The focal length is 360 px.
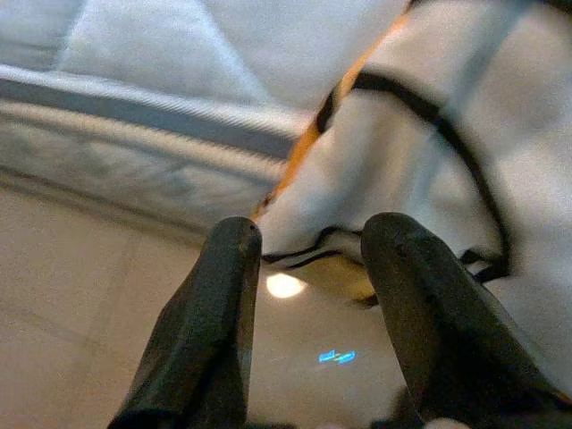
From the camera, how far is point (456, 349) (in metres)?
0.061

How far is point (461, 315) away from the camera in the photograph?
0.061 m

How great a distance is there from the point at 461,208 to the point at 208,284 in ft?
0.289

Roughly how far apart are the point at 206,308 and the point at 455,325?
0.042 metres

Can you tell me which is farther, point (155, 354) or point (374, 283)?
point (374, 283)

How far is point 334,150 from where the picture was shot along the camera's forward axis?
0.120 meters

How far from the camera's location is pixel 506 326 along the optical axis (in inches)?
2.37

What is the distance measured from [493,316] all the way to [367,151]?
0.211 feet

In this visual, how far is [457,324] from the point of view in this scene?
0.060 m

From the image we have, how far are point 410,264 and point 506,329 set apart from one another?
0.020m

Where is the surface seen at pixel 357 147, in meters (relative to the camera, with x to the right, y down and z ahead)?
(0.023, -0.021, 0.114)

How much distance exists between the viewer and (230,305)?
6.4 cm

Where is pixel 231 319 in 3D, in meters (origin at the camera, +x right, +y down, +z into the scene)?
(-0.009, 0.018, 0.062)

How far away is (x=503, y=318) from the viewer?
62 mm

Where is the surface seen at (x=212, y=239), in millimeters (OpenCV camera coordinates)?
(-17, 6, 88)

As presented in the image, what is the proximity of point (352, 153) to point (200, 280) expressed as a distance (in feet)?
0.225

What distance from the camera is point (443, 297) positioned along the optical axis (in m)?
0.064

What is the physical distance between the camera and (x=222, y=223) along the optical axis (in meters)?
0.101
